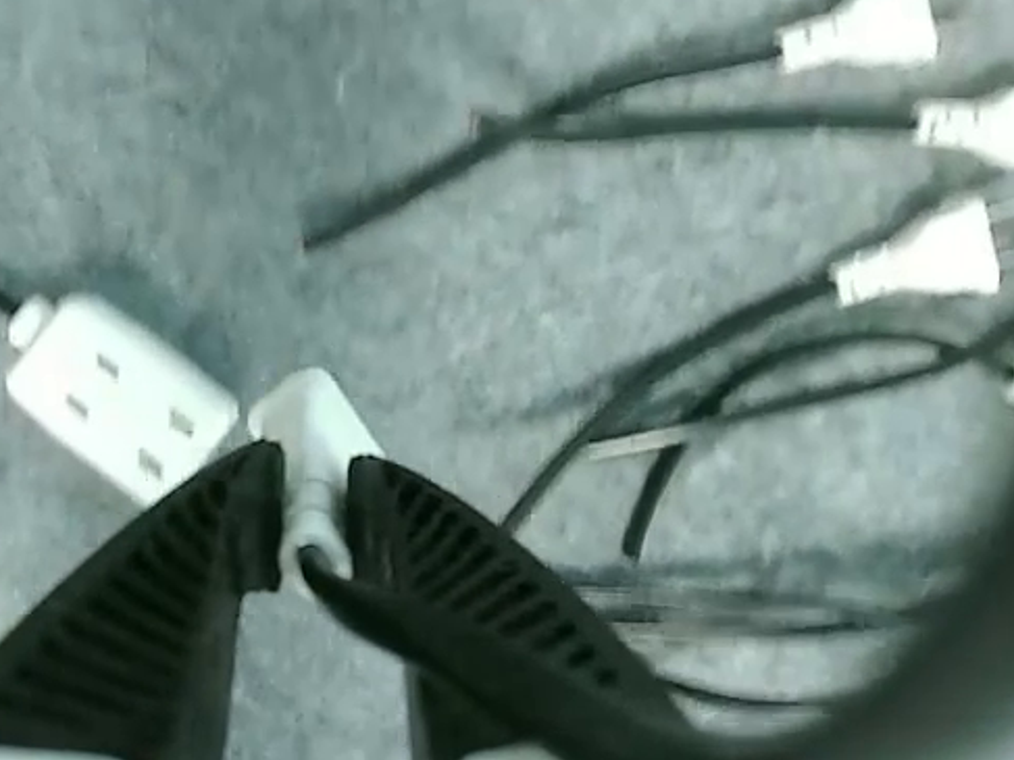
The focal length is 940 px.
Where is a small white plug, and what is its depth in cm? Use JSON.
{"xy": [885, 26], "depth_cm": 24.3}
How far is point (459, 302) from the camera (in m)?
0.242
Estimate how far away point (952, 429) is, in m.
0.252
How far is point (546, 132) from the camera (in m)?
0.240
